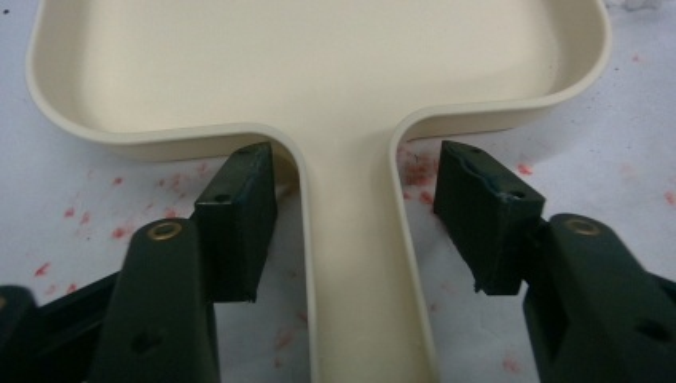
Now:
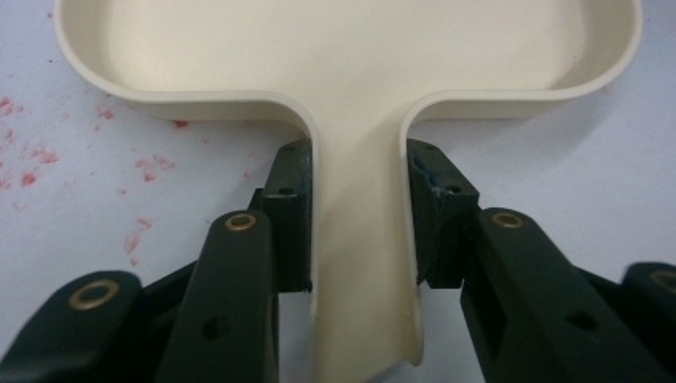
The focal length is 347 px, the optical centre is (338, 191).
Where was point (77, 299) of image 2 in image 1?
on the gripper
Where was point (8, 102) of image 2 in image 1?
hidden
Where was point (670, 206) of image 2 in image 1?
out of view
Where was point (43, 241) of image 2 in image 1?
hidden
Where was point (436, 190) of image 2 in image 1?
on the gripper
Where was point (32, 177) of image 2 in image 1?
hidden
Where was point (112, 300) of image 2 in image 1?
on the gripper
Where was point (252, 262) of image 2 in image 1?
on the gripper
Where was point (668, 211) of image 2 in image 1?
out of view
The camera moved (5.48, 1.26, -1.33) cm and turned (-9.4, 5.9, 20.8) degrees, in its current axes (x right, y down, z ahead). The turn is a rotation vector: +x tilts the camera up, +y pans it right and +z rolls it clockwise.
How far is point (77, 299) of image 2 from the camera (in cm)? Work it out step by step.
Same point in image 1: it moves with the camera, so can't triangulate
Depth ≈ 5.5 cm
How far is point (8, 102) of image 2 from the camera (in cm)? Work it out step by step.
Same point in image 1: hidden, so can't triangulate
Depth ≈ 12.0 cm
